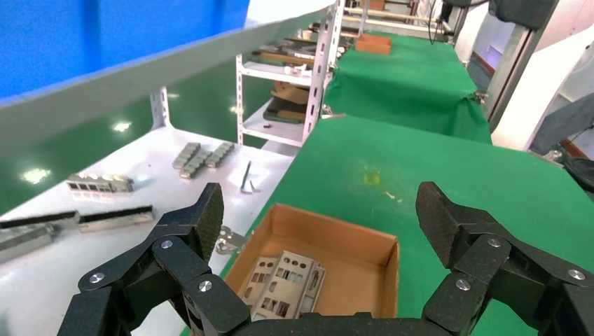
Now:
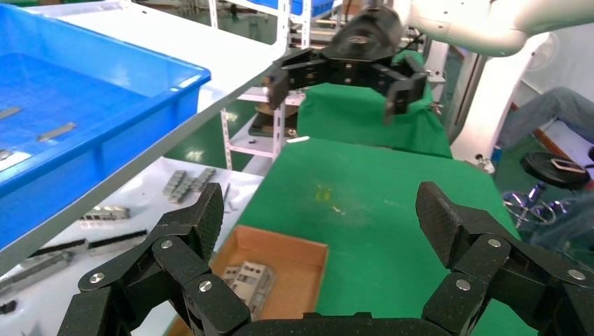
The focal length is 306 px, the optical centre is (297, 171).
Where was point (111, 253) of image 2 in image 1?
[108, 230]
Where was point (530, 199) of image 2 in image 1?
hidden
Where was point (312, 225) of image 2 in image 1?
[362, 211]
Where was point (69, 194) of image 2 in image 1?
[21, 76]
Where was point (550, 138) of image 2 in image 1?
[579, 148]
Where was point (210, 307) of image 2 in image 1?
on the gripper
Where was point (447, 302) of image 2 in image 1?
on the gripper
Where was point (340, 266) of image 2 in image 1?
[406, 266]
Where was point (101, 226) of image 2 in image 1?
[98, 198]
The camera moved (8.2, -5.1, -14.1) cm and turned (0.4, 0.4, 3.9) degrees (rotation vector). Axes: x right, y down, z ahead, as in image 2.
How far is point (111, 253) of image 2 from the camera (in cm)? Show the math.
Same point in image 1: (108, 230)
Lens distortion: small
Without the rotation = (108, 230) rotated by (-0.4, -0.4, -3.9) degrees = (109, 245)
Parallax in y = 245 - 253 = -8 px, too small to triangulate
Depth by eye ≈ 71.8 cm
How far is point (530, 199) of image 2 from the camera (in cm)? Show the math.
Same point in image 1: hidden, so can't triangulate
Depth by eye ≈ 206.9 cm
